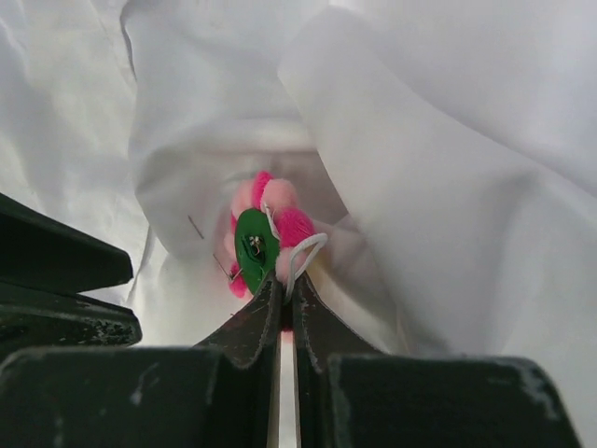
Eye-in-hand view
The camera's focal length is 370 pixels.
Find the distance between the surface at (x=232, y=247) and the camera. 17.1 cm
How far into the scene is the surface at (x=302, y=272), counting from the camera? 13.2 cm
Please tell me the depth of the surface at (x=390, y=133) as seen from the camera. 11.6 cm
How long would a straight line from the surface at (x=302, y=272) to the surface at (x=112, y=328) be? 6.7 cm
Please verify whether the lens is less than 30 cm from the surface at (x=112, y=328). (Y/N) Y
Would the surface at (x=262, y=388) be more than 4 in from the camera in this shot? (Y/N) N
